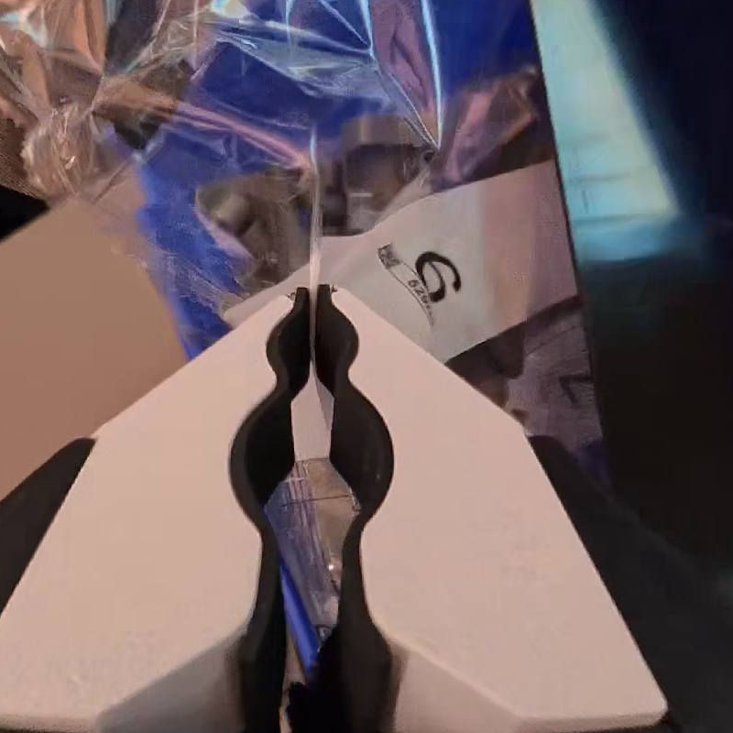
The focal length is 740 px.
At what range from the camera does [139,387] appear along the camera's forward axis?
0.36 metres

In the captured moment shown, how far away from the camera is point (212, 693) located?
0.07 meters

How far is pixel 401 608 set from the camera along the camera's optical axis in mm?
73

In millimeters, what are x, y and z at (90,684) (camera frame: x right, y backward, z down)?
(-25, -64, 29)

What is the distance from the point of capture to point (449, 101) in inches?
8.35

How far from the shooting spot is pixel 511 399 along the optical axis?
18.6 cm

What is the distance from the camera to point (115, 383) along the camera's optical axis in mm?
371

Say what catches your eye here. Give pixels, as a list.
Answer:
- clear plastic bag (246, 28)

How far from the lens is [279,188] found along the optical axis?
15.3 cm

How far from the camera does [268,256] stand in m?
0.15
